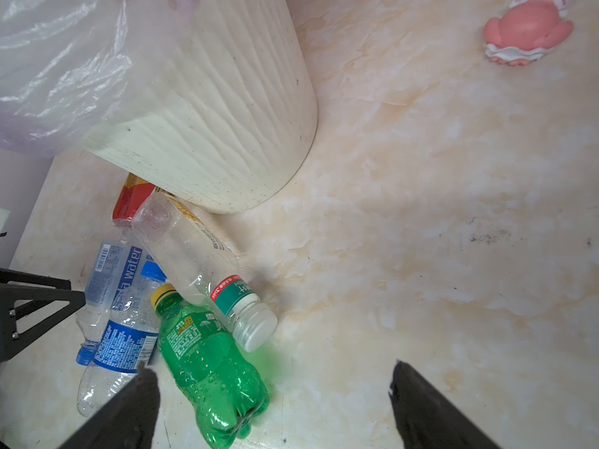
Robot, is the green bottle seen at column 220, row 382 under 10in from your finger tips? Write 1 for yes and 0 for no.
1

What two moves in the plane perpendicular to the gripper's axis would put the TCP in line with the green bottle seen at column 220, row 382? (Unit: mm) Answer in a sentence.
The alignment correction needed for the green bottle seen at column 220, row 382 in the gripper frame is 49mm left and 123mm down.

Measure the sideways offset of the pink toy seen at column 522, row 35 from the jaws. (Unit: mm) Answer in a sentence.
The lateral move that lines the hand up with the pink toy seen at column 522, row 35 is 211mm right.

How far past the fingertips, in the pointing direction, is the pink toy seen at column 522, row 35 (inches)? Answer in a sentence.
The pink toy seen at column 522, row 35 lies ahead of the gripper tips, along the gripper axis, by 8in.

